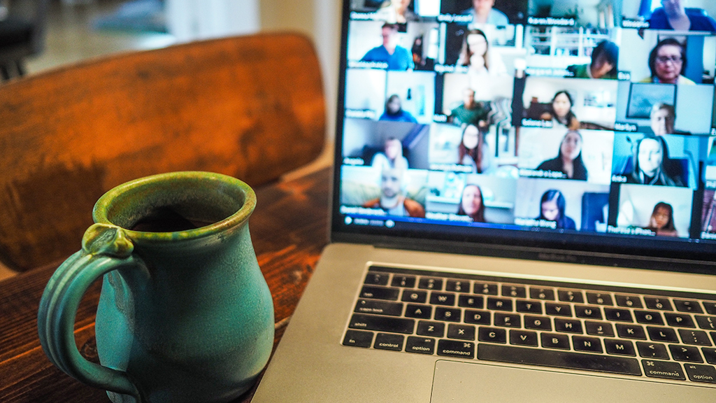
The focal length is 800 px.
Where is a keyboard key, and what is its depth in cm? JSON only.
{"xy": [559, 358], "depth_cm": 46.3}
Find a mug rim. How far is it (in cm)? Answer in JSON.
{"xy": [185, 234], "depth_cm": 38.9}
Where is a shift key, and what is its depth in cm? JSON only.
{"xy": [382, 323], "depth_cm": 49.6}
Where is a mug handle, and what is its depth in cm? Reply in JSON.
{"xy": [67, 301], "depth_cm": 36.8}
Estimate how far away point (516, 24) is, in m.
0.547
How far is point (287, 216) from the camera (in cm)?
68.4
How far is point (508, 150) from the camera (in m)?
0.556
